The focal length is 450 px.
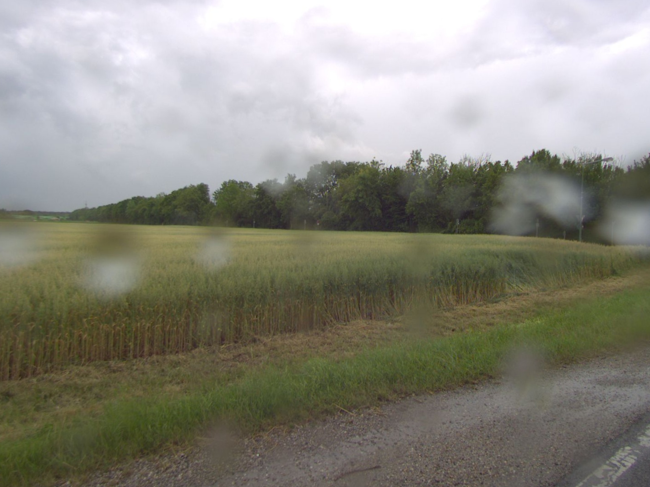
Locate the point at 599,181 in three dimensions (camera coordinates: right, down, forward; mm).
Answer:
(33037, -7177, 54520)

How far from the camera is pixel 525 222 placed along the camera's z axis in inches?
2398

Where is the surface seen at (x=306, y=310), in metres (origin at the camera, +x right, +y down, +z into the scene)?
(-0.33, 1.11, 7.85)

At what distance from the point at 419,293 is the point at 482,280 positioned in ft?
7.50

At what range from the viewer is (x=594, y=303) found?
29.4 feet

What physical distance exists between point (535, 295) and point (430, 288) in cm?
357

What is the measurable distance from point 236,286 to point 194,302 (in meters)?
0.66

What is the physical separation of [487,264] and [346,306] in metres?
4.69

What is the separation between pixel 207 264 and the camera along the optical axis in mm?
8362

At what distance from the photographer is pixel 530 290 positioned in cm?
1219

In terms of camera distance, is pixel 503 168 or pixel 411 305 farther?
pixel 503 168

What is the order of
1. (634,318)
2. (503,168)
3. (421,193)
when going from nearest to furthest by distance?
(634,318) < (503,168) < (421,193)

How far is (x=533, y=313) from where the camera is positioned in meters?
8.56

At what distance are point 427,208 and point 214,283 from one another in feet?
225

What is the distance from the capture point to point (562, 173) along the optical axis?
5794cm

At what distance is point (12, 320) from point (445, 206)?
7008cm

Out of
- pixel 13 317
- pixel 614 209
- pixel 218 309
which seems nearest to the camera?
pixel 13 317

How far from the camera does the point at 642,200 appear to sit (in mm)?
52896

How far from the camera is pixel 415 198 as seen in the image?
73.3 m

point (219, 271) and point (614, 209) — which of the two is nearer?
point (219, 271)

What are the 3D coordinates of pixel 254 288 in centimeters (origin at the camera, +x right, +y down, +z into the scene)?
(-110, 68, 708)

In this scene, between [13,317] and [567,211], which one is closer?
[13,317]

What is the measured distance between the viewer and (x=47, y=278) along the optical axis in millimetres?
6333
